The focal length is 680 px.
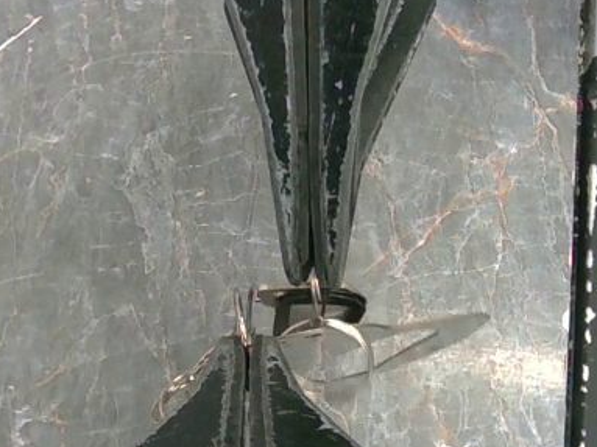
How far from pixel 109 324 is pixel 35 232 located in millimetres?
80

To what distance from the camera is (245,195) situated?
0.420 metres

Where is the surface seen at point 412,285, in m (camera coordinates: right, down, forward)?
(0.065, 0.037, 0.395)

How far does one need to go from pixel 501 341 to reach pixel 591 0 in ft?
0.796

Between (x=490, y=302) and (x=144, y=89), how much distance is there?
259 mm

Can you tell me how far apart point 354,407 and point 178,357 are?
10.4 centimetres

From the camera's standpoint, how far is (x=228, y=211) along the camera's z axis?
0.417 metres

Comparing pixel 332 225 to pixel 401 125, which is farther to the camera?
pixel 401 125

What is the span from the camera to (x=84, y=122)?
0.444 meters

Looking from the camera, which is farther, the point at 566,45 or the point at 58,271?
the point at 566,45

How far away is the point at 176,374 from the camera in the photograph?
379 mm

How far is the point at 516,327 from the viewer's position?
1.260ft

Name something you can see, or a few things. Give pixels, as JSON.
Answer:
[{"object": "silver wire keyring", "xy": [320, 307]}]

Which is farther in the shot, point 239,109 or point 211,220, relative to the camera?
point 239,109

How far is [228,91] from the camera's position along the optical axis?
449mm

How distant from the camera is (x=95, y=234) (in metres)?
0.413

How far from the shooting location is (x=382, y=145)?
43.0 centimetres

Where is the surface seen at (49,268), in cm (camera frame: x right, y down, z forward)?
(-15.4, 2.8, 40.6)
